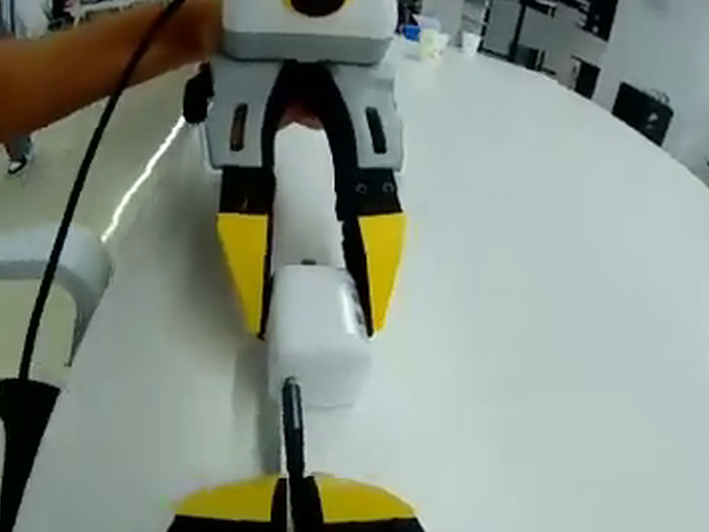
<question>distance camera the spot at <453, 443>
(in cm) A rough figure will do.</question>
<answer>approximately 16 cm</answer>
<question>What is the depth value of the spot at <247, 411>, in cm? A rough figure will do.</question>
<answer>approximately 16 cm</answer>
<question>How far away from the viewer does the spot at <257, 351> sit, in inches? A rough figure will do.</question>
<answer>approximately 7 in</answer>
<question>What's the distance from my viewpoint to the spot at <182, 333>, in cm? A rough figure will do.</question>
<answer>approximately 18 cm</answer>
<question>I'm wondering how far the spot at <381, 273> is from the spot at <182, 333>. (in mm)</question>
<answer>approximately 95 mm</answer>
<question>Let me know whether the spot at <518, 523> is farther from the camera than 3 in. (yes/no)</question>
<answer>yes</answer>
